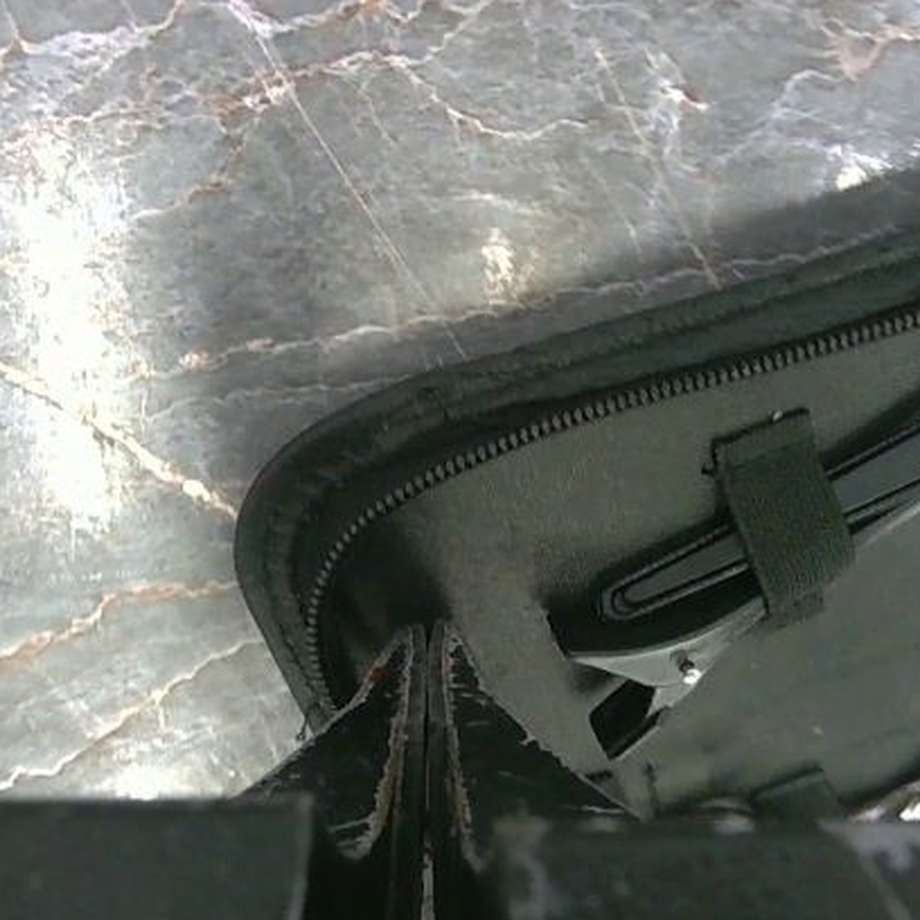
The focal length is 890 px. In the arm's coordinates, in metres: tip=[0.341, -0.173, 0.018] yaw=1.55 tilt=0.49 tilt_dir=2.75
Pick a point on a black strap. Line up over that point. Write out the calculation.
Black strap: at (774, 483)
Where the gripper would land: (422, 629)
Error right in the picture ~ 0.056 m
Error up in the picture ~ 0.027 m
Picture right, in the arm's axes = (cos(yaw), sin(yaw)) = (cos(1.55), sin(1.55)) = (0.021, 1.000)
Picture up, in the arm's axes = (-sin(yaw), cos(yaw)) = (-1.000, 0.021)
Move = error right * picture right + error up * picture up = 0.056 * (0.021, 1.000) + 0.027 * (-1.000, 0.021) = (-0.026, 0.057) m
Target = tip + move = (0.341, -0.173) + (-0.026, 0.057) = (0.315, -0.116) m
Distance to move = sqrt((-0.026)**2 + 0.057**2) = 0.063 m
Lined up already (within 0.02 m)? 0.063 >= 0.02, so no
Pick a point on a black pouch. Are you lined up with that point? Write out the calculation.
Black pouch: at (479, 494)
Where the gripper would land: (422, 629)
Error right in the picture ~ 0.008 m
Error up in the picture ~ 0.027 m
Picture right, in the arm's axes = (cos(yaw), sin(yaw)) = (cos(1.55), sin(1.55)) = (0.021, 1.000)
Picture up, in the arm's axes = (-sin(yaw), cos(yaw)) = (-1.000, 0.021)
Move = error right * picture right + error up * picture up = 0.008 * (0.021, 1.000) + 0.027 * (-1.000, 0.021) = (-0.027, 0.009) m
Target = tip + move = (0.341, -0.173) + (-0.027, 0.009) = (0.314, -0.164) m
Distance to move = sqrt((-0.027)**2 + 0.009**2) = 0.028 m
Lined up (within 0.02 m)? 0.028 >= 0.02, so no
